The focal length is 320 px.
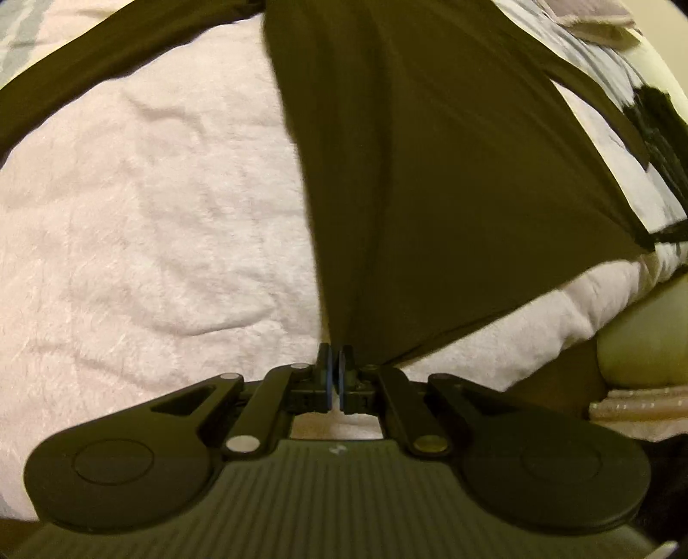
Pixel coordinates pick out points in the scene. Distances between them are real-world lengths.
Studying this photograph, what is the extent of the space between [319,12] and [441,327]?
0.346 m

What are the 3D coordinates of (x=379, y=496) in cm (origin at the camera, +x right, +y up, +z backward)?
(0.6, -3.8, -4.8)

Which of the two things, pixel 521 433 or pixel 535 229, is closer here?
pixel 521 433

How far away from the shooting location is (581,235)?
0.287 m

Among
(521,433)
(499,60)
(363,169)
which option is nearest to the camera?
(521,433)

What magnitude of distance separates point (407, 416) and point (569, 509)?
1.82 inches

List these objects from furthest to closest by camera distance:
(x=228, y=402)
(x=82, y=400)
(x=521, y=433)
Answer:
(x=82, y=400), (x=228, y=402), (x=521, y=433)

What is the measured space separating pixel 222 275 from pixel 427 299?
0.140 meters

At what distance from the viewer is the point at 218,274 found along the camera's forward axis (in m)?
0.195

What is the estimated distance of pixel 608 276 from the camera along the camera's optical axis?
29.7 cm

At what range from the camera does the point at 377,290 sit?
213mm

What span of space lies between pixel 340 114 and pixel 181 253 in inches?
6.42

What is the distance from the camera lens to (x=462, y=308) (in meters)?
0.230

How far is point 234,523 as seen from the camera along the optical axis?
0.130 ft

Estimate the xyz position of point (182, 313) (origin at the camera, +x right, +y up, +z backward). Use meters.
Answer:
(-0.103, -0.018, -0.184)

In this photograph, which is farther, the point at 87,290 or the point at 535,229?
the point at 535,229

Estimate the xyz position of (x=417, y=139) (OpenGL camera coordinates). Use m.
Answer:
(0.061, 0.122, -0.246)

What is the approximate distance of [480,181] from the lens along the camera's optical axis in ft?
0.844

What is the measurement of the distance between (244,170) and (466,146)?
0.196 metres

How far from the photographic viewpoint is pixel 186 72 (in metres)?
0.212

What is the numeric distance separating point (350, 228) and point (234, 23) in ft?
0.909

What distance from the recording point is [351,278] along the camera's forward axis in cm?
21.2

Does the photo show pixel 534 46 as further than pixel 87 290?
Yes
